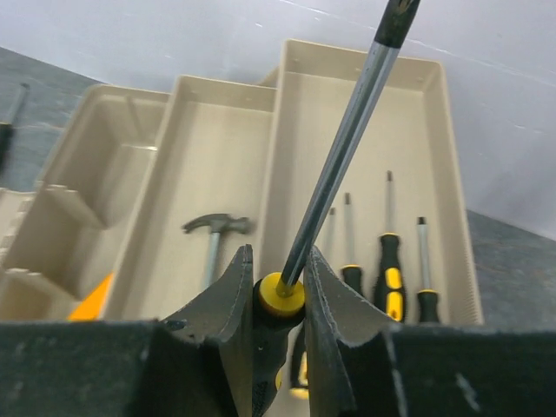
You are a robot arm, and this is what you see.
What depth would a depth sensor at the camera report for the spot at pixel 278,299? Reply in plain English.

It's roughly 12.2cm from the lens.

What depth would a depth sensor at the camera report for the spot at pixel 421,296? Reply in plain English.

It's roughly 29.2cm from the lens.

What depth would a depth sensor at the camera report for the spot at pixel 491,300? Reply in plain English.

It's roughly 51.1cm from the lens.

What depth would a depth sensor at the camera report for the spot at pixel 513,137? Reply in plain English.

It's roughly 45.7cm from the lens.

What depth would a depth sensor at the camera report for the spot at pixel 193,69? Reply in plain English.

It's roughly 55.8cm from the lens.

What depth would a depth sensor at the camera report for the spot at pixel 336,175? Reply in plain English.

It's roughly 9.9cm from the lens.

what depth is the spot at pixel 132,38 at
Reply in plain English.

Roughly 54.8cm from the viewpoint.

Estimate the distance that separates the spot at pixel 513,137 and the spot at pixel 421,296. Reply in plain English.

Roughly 29.0cm in a straight line.

